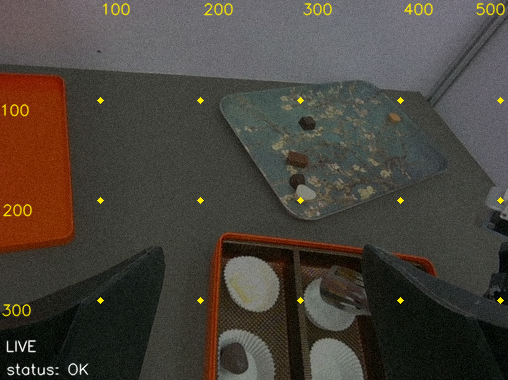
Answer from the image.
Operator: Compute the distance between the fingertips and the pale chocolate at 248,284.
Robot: 30.1 cm
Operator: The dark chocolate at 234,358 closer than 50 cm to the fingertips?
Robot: yes
